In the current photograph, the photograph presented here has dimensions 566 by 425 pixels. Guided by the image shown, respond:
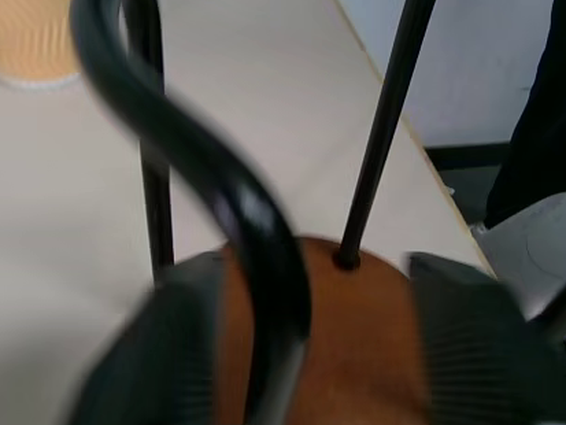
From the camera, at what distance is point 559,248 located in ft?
1.156

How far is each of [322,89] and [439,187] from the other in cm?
8.1

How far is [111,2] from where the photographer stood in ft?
0.208

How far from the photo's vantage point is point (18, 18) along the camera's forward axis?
0.742ft

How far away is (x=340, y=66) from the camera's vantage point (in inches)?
11.69

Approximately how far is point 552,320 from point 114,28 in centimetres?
8.6

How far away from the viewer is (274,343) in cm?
6.5

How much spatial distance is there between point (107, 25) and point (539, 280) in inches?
13.84

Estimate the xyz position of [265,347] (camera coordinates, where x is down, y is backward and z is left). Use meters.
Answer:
(0.017, -0.067, 0.002)

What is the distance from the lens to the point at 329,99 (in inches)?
10.88

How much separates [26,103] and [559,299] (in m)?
0.239

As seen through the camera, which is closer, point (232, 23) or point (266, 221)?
point (266, 221)

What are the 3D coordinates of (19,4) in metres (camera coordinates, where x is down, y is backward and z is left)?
(-0.087, -0.222, 0.110)

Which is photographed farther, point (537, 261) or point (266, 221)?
point (537, 261)

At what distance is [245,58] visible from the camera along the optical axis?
293 mm

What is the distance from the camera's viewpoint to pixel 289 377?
72 mm

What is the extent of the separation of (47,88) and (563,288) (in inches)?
9.48

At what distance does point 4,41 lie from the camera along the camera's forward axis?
233 mm

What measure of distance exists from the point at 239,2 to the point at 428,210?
0.183m

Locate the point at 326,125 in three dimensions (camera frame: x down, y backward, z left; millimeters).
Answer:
(-42, -262, -21)
